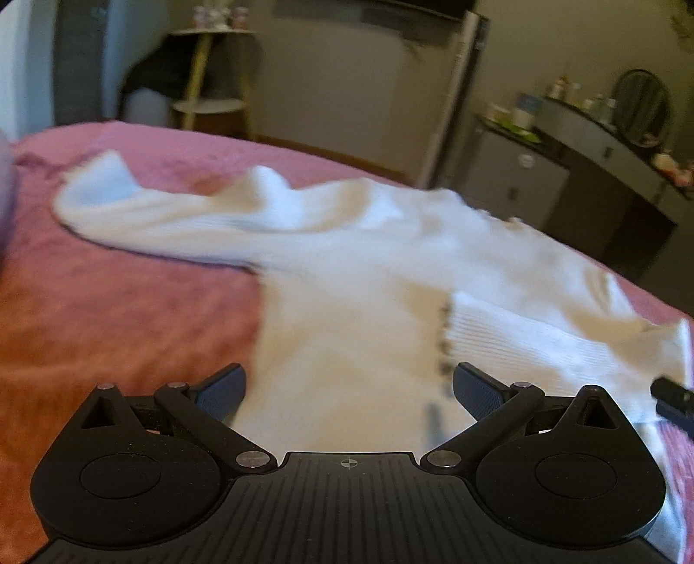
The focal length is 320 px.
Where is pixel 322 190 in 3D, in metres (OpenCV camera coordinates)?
(-0.029, -0.103, 0.336)

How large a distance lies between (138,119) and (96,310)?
5.381 ft

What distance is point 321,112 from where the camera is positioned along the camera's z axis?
1528 mm

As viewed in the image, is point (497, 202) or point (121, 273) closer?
point (121, 273)

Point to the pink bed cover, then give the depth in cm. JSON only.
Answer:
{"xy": [109, 313], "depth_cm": 17.2}

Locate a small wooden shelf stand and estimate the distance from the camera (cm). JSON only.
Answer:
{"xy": [213, 74], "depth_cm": 139.5}

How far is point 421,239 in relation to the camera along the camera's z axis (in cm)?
31.9

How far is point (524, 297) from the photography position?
0.956 feet

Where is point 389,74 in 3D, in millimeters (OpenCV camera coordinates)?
(196, -1037, 1338)

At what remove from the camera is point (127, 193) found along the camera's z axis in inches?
10.75

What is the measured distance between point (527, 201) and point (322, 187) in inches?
44.30

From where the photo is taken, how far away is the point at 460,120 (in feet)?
3.888

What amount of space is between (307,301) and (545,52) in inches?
63.68

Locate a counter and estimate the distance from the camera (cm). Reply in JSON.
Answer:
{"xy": [607, 143], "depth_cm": 88.9}

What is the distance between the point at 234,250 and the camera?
23.9 centimetres

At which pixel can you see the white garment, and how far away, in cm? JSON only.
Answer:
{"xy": [369, 269], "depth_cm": 26.7}

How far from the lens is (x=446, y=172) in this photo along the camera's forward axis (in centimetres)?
133.4

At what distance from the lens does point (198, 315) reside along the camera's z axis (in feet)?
0.628

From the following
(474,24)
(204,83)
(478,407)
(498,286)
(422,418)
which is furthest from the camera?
(204,83)

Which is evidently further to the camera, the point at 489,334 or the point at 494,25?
the point at 494,25

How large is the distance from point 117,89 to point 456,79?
2.097 metres
